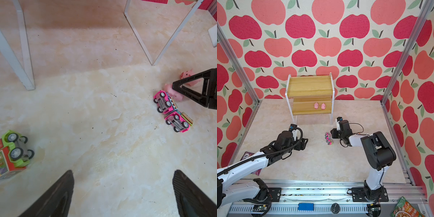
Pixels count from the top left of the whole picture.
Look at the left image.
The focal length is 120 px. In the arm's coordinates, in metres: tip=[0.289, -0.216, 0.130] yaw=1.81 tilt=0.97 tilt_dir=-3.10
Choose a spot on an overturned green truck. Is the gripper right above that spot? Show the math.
Overturned green truck: pixel (9, 152)
Spot straight below the gripper: (104, 173)
Error right in the picture ≈ -0.126 m
Error up in the picture ≈ 0.024 m
Picture right, in the arm's axes = (cos(yaw), sin(yaw)) = (cos(1.81), sin(1.81)) = (-0.237, 0.972)
Picture up, in the arm's axes = (-sin(yaw), cos(yaw)) = (-0.972, -0.237)
Move = error right × picture right + error up × picture up = -0.126 × (-0.237, 0.972) + 0.024 × (-0.972, -0.237) = (0.007, -0.128) m
New position = tip + move = (0.289, -0.216) + (0.007, -0.128) = (0.296, -0.344) m
Distance to move = √(0.007² + (-0.128)²) = 0.128 m
Lined up (within 0.02 m)? 0.128 ≥ 0.02, so no
